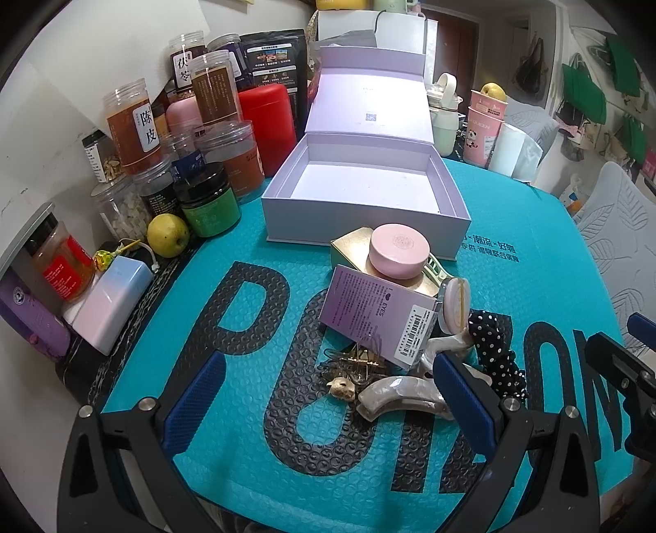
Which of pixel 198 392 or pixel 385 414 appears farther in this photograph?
pixel 385 414

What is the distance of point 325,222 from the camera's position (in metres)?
0.259

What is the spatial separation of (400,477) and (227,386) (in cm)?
15.1

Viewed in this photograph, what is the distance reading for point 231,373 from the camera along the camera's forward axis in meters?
0.187

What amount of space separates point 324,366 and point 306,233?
0.475 ft

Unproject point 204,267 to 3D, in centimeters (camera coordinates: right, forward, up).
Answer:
(-14.0, 26.8, 1.2)

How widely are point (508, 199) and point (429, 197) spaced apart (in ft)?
0.589

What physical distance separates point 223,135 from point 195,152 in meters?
0.057

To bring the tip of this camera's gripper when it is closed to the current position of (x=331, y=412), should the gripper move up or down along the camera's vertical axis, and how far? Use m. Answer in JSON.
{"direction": "down", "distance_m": 0.066}

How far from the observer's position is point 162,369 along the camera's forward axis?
0.187 meters

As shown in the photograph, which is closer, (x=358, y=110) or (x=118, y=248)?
(x=118, y=248)

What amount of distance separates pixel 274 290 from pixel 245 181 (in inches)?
7.03

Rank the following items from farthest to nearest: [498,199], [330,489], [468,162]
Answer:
[468,162] > [498,199] > [330,489]

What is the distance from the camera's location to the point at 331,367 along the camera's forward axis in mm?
193

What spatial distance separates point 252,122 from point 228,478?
425 mm

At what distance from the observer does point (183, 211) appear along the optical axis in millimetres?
271

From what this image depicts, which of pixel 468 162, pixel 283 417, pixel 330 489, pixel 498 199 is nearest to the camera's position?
pixel 330 489

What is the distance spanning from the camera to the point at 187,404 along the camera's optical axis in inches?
2.78

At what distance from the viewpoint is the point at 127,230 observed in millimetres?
273

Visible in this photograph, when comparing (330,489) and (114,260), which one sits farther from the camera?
(114,260)

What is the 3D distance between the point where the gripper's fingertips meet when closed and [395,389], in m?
0.061

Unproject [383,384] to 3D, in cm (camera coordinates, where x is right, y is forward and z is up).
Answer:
(3.7, 15.1, -7.0)

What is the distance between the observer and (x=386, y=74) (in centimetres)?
39.8

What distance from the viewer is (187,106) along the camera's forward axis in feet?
0.886

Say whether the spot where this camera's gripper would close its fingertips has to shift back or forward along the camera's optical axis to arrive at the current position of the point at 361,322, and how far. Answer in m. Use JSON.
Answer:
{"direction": "forward", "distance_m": 0.052}

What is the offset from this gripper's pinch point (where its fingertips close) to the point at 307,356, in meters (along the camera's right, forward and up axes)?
(-0.015, 0.069, -0.030)

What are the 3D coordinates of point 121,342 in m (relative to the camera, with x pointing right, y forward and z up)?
(-0.227, 0.204, -0.073)
